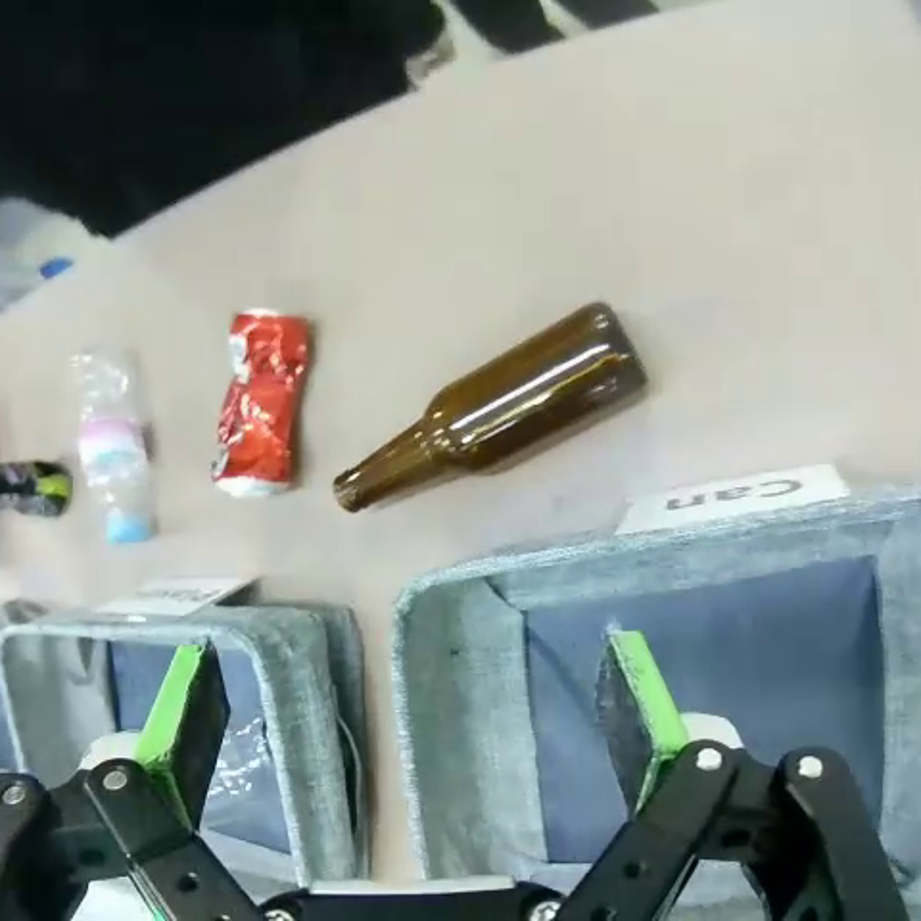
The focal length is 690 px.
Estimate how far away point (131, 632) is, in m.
0.41
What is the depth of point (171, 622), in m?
0.41
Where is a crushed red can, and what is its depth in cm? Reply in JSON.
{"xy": [269, 344], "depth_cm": 45.7}
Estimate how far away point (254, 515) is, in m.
0.51
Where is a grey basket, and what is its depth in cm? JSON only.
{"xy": [833, 622], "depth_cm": 29.7}
